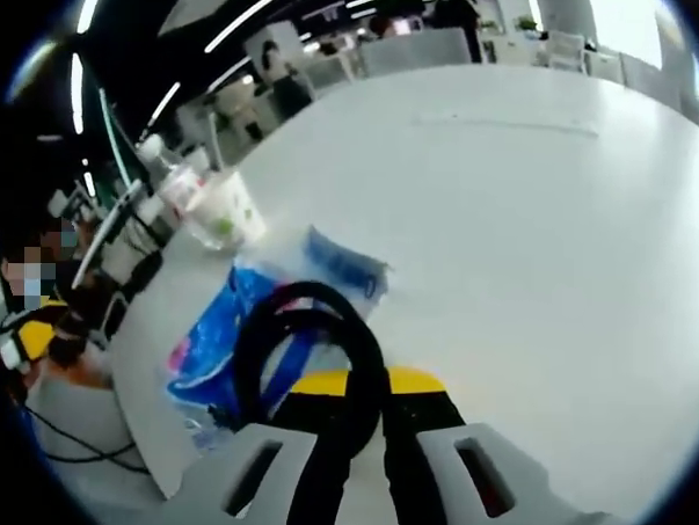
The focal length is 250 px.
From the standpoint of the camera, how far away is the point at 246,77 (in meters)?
2.98

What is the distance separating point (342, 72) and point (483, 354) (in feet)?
8.36

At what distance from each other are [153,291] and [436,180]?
44.7 centimetres

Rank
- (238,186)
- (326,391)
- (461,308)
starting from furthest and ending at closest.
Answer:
(238,186)
(461,308)
(326,391)

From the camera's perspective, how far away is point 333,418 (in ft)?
0.22

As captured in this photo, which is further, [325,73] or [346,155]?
[325,73]

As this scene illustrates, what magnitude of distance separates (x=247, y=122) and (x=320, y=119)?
3933 mm

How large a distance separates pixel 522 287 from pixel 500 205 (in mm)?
78

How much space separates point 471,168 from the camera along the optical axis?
0.21 m

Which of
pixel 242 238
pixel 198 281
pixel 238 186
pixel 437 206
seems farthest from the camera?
pixel 198 281

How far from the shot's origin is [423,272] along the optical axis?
6.38 inches

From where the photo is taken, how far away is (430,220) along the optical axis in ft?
0.62

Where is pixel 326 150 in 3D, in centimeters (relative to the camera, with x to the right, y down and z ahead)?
(-3.8, -17.9, 36.4)

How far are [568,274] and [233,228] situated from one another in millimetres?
292

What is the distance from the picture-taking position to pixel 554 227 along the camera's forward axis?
0.449ft

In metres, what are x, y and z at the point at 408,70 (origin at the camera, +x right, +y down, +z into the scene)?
(0.216, -0.726, 0.700)

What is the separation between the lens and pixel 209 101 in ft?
10.58

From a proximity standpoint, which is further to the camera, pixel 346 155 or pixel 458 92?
pixel 458 92

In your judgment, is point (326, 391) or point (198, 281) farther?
point (198, 281)

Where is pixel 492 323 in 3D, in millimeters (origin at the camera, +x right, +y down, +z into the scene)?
(82, 36, 122)

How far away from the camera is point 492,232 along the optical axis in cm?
15.9

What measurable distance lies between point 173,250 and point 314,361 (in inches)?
15.62

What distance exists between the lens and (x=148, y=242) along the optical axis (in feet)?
4.00
